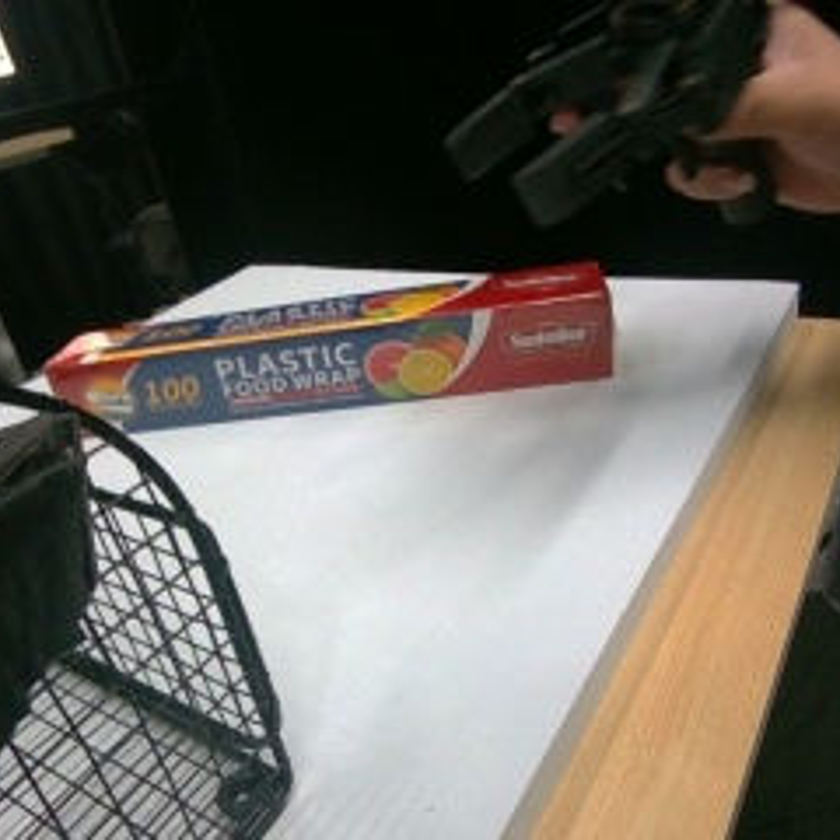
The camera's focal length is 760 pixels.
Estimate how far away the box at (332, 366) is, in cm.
46.8
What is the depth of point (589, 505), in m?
0.336
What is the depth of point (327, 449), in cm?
42.3
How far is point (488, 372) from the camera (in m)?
0.440
